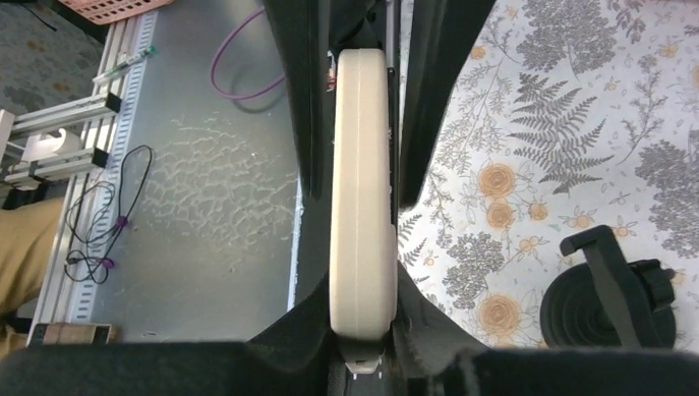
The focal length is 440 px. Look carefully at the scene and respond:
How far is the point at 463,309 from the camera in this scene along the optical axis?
0.451m

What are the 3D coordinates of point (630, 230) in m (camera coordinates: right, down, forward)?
(0.274, 0.032, 0.413)

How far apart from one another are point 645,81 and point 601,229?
32.1 centimetres

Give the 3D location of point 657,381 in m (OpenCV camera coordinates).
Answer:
(0.023, 0.014, 0.031)

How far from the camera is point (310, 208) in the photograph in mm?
564

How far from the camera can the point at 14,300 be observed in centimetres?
87.7

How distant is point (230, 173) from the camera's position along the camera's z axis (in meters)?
0.638

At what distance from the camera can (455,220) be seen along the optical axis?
19.17 inches

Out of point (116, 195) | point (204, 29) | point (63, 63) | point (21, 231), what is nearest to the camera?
point (116, 195)

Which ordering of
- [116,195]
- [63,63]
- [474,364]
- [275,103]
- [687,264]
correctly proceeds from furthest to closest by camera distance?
1. [63,63]
2. [116,195]
3. [275,103]
4. [687,264]
5. [474,364]

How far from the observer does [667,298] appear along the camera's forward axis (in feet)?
0.704

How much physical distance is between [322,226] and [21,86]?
1.965 meters

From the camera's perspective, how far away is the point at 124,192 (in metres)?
0.713

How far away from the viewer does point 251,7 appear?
0.748m

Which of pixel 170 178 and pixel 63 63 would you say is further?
pixel 63 63

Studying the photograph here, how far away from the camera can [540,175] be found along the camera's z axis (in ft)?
1.527

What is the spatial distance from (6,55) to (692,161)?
2.341m

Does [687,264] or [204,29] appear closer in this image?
[687,264]

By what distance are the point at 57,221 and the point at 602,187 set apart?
896mm

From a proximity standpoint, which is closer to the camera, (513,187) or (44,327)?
(513,187)

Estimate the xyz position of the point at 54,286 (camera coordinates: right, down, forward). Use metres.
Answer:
(-0.466, 0.141, 0.707)

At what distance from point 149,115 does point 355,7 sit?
42.9 cm

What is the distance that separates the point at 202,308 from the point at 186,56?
0.440 metres
